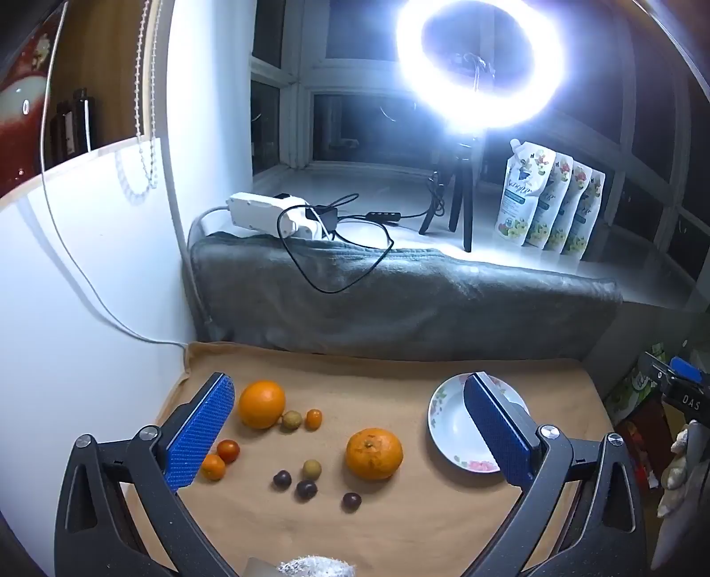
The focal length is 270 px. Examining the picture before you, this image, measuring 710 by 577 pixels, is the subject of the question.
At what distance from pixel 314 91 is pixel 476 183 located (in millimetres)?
697

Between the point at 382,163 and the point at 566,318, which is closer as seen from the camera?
the point at 566,318

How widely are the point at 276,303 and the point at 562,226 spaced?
23.72 inches

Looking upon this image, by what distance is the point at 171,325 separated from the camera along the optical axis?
14.30 inches

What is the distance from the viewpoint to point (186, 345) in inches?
15.67

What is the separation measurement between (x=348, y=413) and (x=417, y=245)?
0.286 meters

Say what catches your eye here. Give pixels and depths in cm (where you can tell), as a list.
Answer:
- red cherry tomato (227,451): 28.9 cm
- knobbly mandarin (374,454): 28.2 cm
- tripod (479,67)
- white flowered plate (453,435): 33.9 cm
- tan cloth (400,524): 24.0 cm
- grey folded blanket (400,302): 38.0 cm

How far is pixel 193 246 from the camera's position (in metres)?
0.373

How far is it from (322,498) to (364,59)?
1170mm

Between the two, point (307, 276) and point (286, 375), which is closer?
point (307, 276)

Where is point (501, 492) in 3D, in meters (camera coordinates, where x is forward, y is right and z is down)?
(0.257, 0.210, 0.274)

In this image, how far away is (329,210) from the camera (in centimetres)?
42.8

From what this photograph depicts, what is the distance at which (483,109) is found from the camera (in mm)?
314

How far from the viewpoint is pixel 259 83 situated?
60.9 cm

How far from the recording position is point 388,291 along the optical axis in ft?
1.228

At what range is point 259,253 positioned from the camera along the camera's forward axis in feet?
1.228

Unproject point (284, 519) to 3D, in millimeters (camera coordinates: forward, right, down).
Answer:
(239, -78, 272)

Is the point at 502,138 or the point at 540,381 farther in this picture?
the point at 502,138
